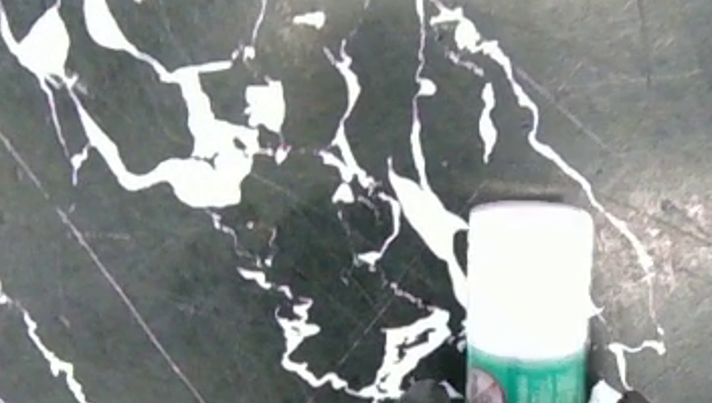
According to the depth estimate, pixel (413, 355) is 6.1 inches from the camera.
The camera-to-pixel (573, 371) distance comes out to 5.3 inches.
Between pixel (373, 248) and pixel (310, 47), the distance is 1.3 inches.
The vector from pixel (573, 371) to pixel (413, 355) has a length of 1.2 inches.
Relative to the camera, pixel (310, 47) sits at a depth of 5.8 inches.
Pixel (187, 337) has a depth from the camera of 6.2 inches.
